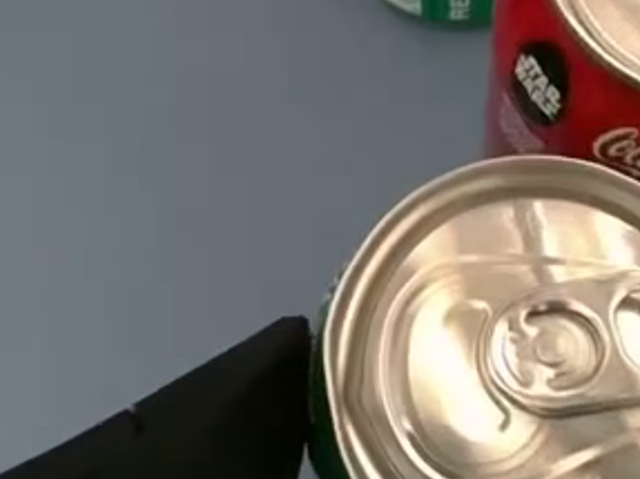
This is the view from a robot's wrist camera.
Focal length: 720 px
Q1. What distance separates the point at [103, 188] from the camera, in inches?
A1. roughly 9.5 inches

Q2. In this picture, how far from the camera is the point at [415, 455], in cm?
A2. roughly 8.2 centimeters

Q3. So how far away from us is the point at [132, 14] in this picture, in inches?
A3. roughly 10.3 inches

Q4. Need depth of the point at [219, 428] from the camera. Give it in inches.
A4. roughly 3.0 inches

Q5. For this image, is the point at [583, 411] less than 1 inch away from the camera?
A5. no

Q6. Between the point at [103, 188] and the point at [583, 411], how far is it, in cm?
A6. roughly 19.1 centimeters

